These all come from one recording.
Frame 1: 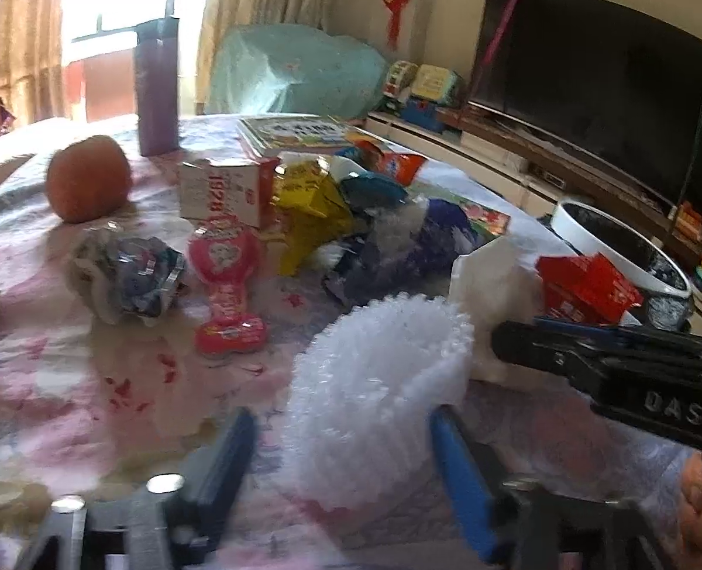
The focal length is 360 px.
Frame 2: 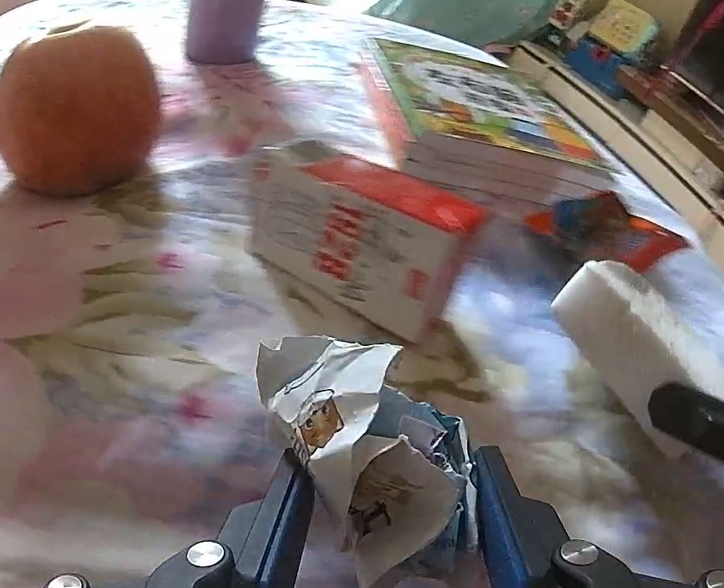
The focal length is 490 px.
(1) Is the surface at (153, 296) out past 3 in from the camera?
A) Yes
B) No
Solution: A
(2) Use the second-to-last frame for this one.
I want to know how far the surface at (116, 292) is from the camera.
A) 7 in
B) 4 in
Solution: A
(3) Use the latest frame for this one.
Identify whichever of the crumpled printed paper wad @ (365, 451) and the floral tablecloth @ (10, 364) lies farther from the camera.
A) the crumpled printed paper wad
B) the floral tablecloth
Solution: B
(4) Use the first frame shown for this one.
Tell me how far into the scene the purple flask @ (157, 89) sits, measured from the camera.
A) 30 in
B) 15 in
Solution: B
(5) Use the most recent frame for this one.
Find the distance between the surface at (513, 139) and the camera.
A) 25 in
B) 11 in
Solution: B
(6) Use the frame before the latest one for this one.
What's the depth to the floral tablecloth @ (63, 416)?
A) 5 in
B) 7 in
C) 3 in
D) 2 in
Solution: A
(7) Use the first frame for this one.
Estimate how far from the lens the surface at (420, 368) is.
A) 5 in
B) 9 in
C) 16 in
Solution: A
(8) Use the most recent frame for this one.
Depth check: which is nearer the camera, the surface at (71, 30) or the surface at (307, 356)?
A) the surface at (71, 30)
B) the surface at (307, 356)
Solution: B
